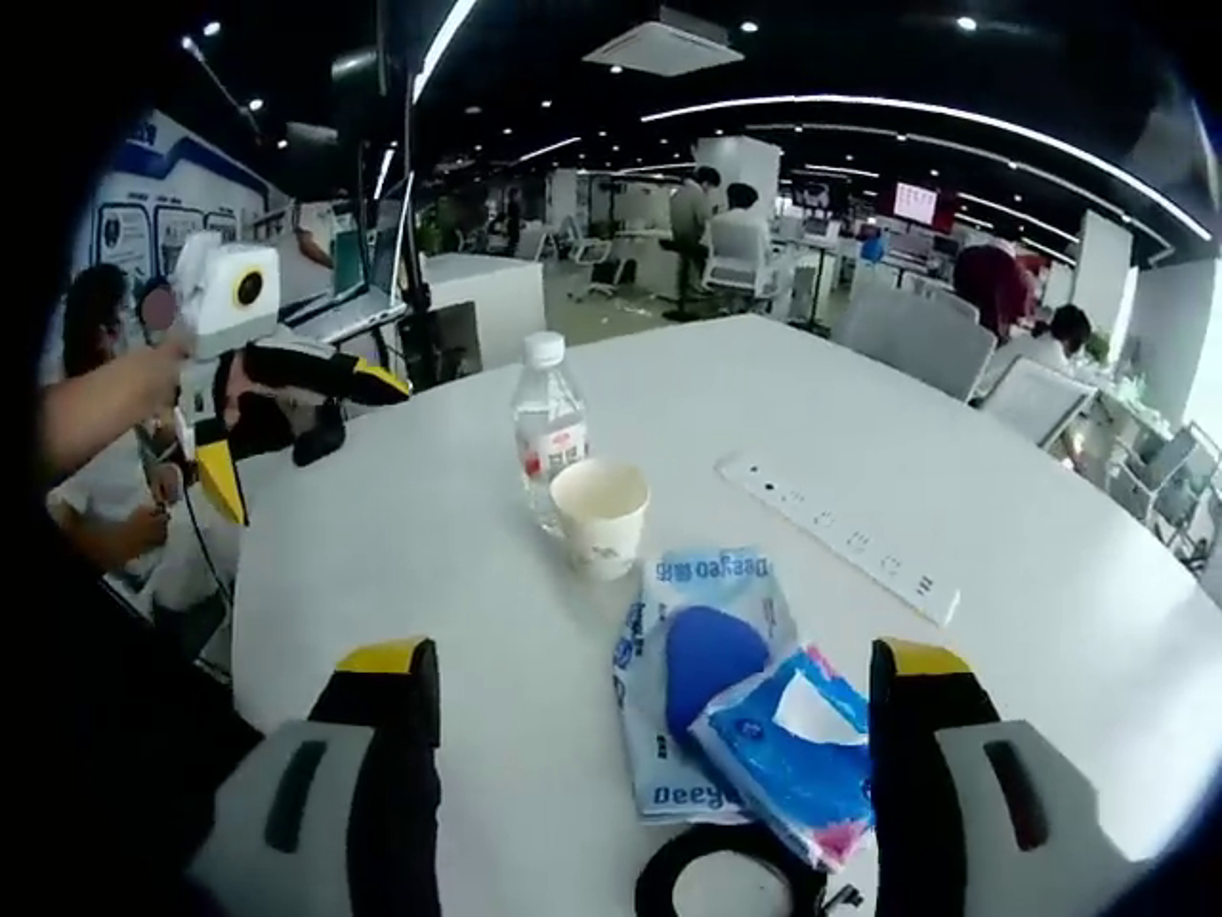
Getting the white power strip seen at [812, 511] to the paper cup seen at [600, 495] means moving it which way on screen, right or left?
=> Left
in this photo, which way does the white power strip seen at [812, 511] have to slide to end up at the bottle seen at [548, 409]: right or left?
=> Left
If the fingers spread to 100 millimeters, is the paper cup seen at [600, 495] narrow enough for them?
=> Yes
